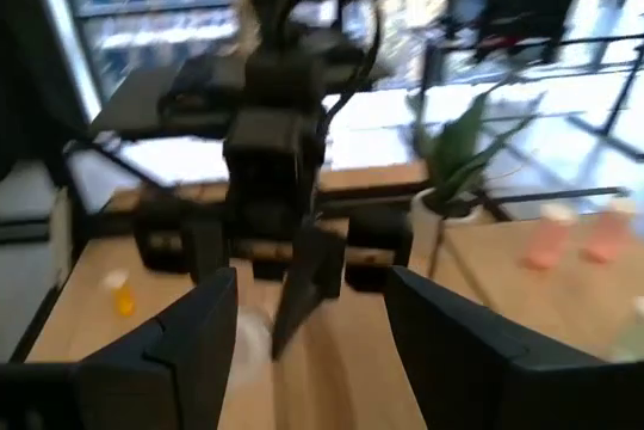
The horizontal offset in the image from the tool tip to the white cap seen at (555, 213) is 9 in right.
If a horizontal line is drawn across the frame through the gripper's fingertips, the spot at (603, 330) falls below it.
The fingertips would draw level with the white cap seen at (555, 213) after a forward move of 9 in.
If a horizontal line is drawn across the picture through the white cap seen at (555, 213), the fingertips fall below it.
